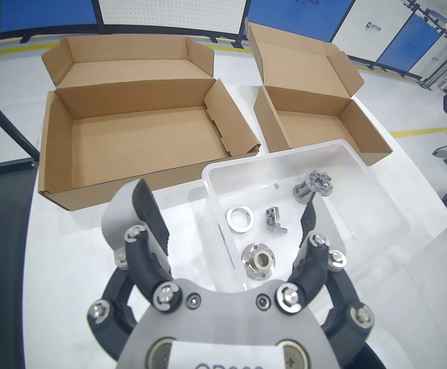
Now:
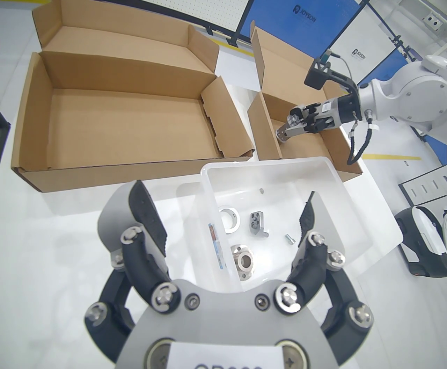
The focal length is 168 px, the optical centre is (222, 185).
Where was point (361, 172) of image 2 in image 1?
[390, 151]
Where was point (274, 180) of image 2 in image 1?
[288, 172]
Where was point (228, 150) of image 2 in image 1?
[234, 149]
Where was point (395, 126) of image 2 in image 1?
[429, 96]
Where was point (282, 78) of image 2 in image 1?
[286, 67]
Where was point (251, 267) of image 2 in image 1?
[269, 266]
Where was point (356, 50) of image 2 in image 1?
[370, 23]
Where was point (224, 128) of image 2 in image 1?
[228, 128]
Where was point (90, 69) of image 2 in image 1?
[100, 97]
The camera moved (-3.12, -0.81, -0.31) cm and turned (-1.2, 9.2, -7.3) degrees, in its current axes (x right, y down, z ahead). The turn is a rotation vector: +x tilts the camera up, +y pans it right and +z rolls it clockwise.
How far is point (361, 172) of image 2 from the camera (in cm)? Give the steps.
Match in image 1: (390, 151)
Lens distortion: too large to triangulate
Depth ≈ 46.2 cm
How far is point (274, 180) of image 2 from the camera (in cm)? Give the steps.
Match in image 1: (288, 172)
Lens distortion: small
With the camera's turn undone = (288, 172) rotated by (1.2, -9.2, 7.3) degrees = (260, 176)
Parallax in x = 260 − 274 = -14 px
Pixels from centre = 260 − 222 = 38 px
Depth = (focal length × move right − pixels from centre × move ahead) / parallax = (168 × (-3.12) − 38 × (-0.31)) / (-14) = (-524.16 − (-11.78)) / (-14) = -512.38 / (-14) = 36.6 cm
